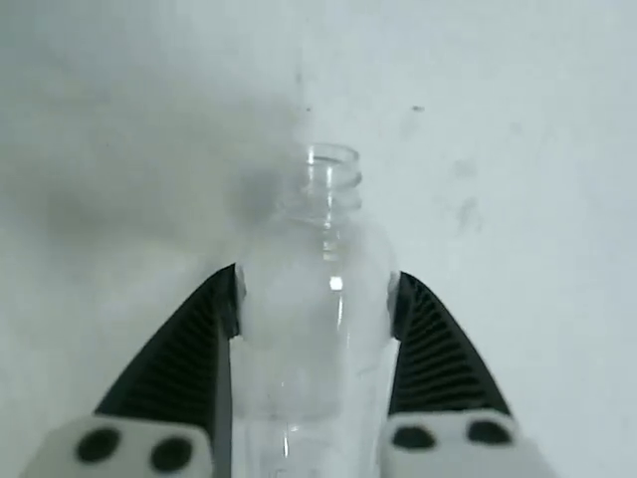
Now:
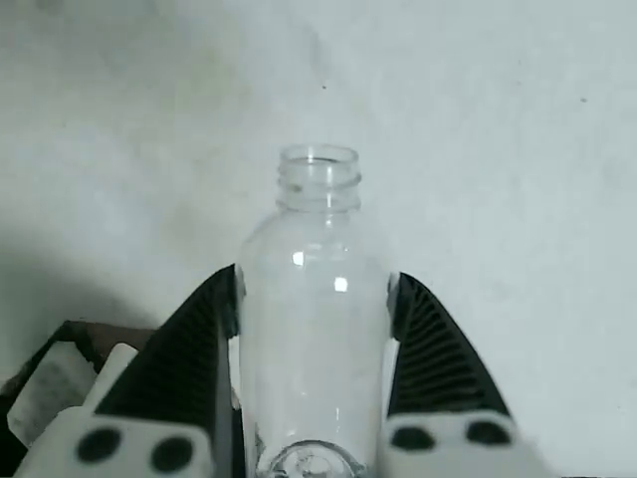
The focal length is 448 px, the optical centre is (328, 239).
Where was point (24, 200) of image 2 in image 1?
out of view
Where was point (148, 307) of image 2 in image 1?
out of view
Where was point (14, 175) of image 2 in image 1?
out of view
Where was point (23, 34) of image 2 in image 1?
out of view
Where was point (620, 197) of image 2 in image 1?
[509, 233]
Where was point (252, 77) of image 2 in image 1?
out of view
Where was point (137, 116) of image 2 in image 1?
out of view
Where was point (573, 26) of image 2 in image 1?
out of view
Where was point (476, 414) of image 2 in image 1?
on the gripper
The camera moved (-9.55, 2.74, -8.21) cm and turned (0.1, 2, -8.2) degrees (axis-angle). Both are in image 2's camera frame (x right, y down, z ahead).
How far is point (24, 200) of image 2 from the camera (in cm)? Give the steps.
Same point in image 1: out of view, so can't triangulate
Estimated depth ≈ 22.6 cm
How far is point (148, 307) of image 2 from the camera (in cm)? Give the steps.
Same point in image 1: out of view, so can't triangulate
Estimated depth ≈ 25.0 cm
